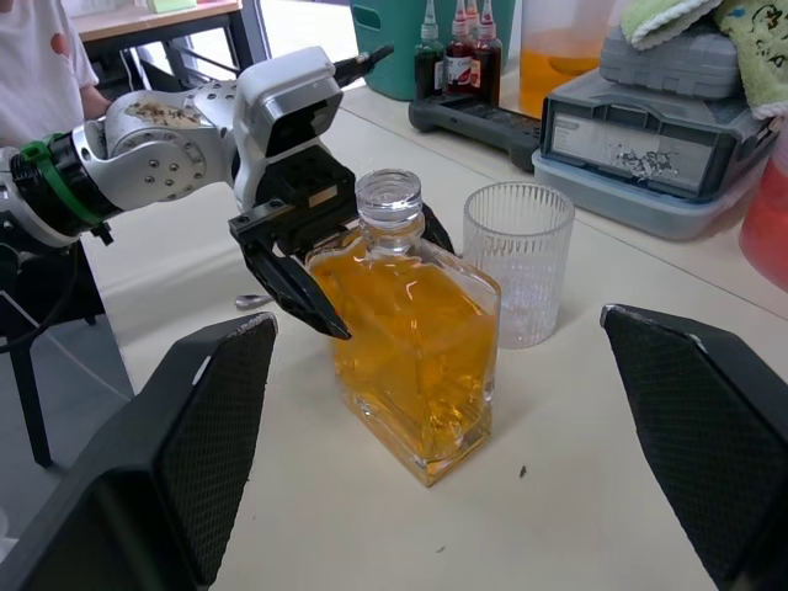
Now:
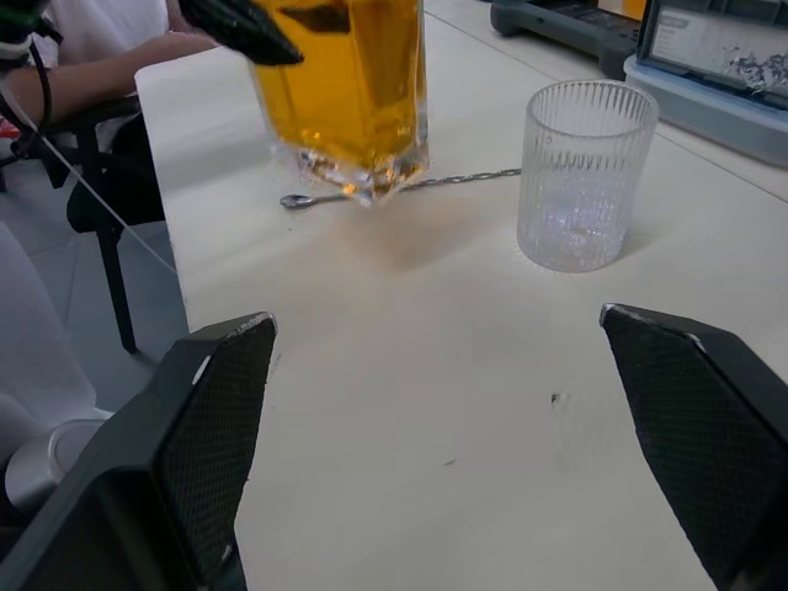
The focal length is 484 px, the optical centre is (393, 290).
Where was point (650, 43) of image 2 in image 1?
[551, 141]
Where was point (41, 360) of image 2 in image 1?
out of view
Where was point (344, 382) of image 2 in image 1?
[326, 480]
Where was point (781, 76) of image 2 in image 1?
[657, 168]
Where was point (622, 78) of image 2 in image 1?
[531, 170]
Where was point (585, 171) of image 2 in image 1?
[521, 261]
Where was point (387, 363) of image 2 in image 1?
[365, 456]
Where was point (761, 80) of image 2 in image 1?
[643, 170]
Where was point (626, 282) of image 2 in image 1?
[566, 352]
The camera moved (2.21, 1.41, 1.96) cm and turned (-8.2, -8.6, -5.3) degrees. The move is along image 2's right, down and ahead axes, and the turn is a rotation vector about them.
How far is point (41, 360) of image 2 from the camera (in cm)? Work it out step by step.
Match in image 1: out of view, so can't triangulate
Depth by eye ≈ 81.8 cm
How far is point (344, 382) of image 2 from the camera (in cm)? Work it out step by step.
Match in image 1: (326, 480)
Lens distortion: small
Without the rotation = (326, 480) rotated by (8.2, 8.6, 5.3) degrees = (387, 399)
Shift in x = 387 − 344 = 43 px
Pixels from centre = 387 − 393 = -6 px
Depth = (focal length × move right − pixels from centre × move ahead) / shift = (484 × 2.21 − (-6) × 1.96) / 43 = (1069.64 − (-11.76)) / 43 = 1081.4 / 43 = 25.1 cm
